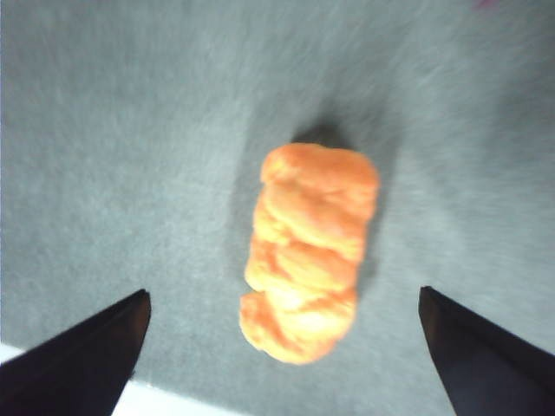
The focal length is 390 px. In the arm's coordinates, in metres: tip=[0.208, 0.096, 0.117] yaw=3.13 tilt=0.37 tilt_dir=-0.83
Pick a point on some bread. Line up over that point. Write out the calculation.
Bread: pixel (308, 251)
Where the gripper would land: (320, 256)
Offset right in the picture ≈ -0.006 m
Offset up in the picture ≈ 0.002 m
Picture right, in the arm's axes = (cos(yaw), sin(yaw)) = (cos(3.13), sin(3.13)) = (-1.000, 0.012)
Picture up, in the arm's axes = (-sin(yaw), cos(yaw)) = (-0.012, -1.000)
Move = offset right * picture right + offset up * picture up = -0.006 * (-1.000, 0.012) + 0.002 * (-0.012, -1.000) = (0.006, -0.002) m
Target = tip + move = (0.208, 0.096) + (0.006, -0.002) = (0.214, 0.094) m
Length of the move = sqrt(0.006^2 + (-0.002)^2) = 0.006 m
Lined up before moving (within 0.02 m)? 0.006 < 0.02, so yes
